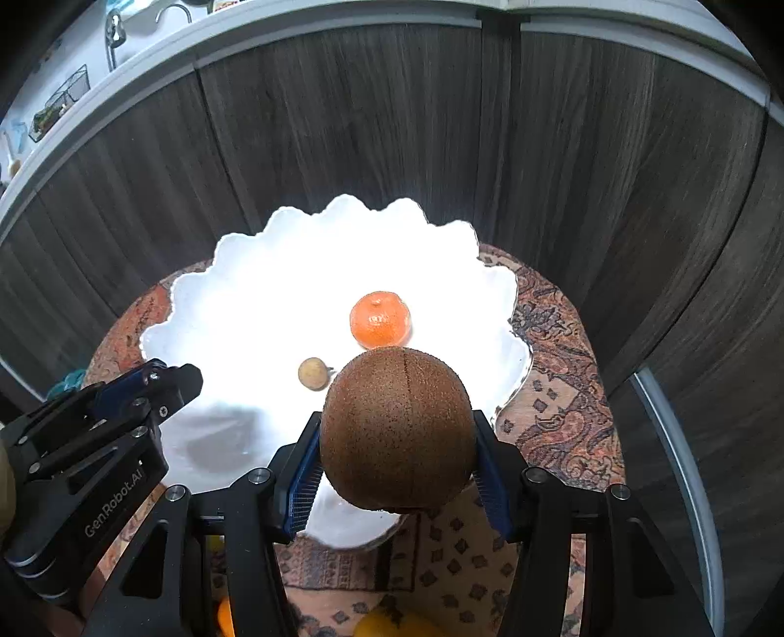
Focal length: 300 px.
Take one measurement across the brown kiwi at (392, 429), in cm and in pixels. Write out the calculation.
True size ≈ 4.9 cm
Edge pixels: (321, 429), (475, 429)
Size in the image = 475 - 321 = 154 px
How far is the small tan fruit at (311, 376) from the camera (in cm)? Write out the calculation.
True size ≈ 2.3 cm
Edge pixels: (303, 385), (325, 363)
Size in the image = sqrt((325 - 303)^2 + (385 - 363)^2) = 31 px
Depth = focal length * true size / size in the image = 300 * 2.3 / 31 = 22.3 cm
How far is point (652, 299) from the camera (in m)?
0.225
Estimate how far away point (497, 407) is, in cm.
14.7
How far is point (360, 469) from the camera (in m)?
0.082
